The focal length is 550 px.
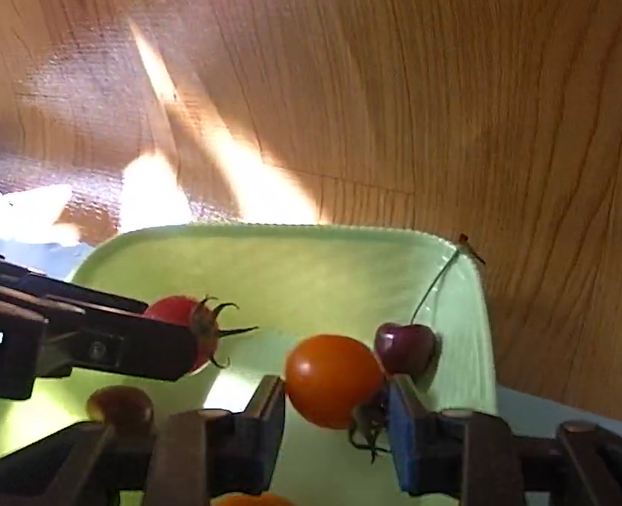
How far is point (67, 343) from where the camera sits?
0.126 metres

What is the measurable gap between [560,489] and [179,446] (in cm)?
6.2

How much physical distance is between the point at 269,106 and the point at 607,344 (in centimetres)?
19.8

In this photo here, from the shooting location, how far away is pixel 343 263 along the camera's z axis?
247 mm

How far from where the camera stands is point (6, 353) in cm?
10.4

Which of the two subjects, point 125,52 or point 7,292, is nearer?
point 7,292

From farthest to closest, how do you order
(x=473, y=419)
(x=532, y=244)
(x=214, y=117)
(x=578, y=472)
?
(x=214, y=117) > (x=532, y=244) > (x=473, y=419) > (x=578, y=472)

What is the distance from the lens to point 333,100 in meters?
0.248

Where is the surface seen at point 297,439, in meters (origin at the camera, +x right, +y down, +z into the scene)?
(-0.006, 0.074, 0.214)

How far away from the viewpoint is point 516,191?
225 mm

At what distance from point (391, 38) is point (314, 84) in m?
0.049

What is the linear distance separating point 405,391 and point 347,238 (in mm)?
133

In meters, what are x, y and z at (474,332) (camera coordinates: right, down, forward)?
(0.057, 0.028, 0.190)

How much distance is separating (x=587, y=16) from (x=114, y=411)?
0.227m

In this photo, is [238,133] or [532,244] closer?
[532,244]

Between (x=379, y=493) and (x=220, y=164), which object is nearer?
(x=379, y=493)

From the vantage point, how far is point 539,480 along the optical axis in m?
0.081

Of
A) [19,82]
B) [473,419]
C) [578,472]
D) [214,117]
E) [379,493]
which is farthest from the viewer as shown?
[19,82]

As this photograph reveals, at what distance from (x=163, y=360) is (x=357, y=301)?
0.114 m

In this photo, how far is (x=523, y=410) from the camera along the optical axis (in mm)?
217

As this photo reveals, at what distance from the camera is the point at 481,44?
0.624ft

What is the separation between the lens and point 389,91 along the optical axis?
0.228m

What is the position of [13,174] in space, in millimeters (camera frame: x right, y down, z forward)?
(-252, -66, 425)
